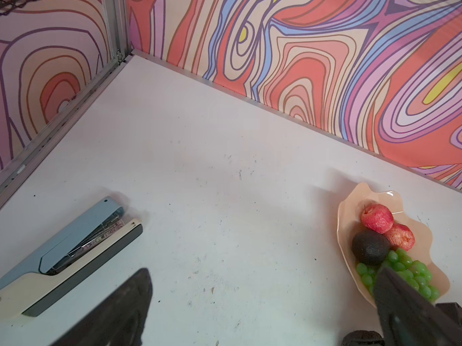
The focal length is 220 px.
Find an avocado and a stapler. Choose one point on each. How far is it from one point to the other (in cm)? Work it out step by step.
Avocado: at (369, 245), depth ≈ 41.8 cm
Stapler: at (91, 240), depth ≈ 29.5 cm
Gap in the image plane ≈ 43.0 cm
Depth gap = 41.8 − 29.5 = 12.3 cm
Straight-line distance = √(gap in the image plane² + depth gap²) = √(43.0² + 12.3²) = 44.7 cm
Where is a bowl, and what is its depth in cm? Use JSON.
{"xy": [363, 197], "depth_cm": 49.4}
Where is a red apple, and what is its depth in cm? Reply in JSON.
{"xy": [376, 219], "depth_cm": 45.6}
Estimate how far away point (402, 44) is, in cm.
48.4
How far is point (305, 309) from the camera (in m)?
0.375
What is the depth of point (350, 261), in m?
0.436
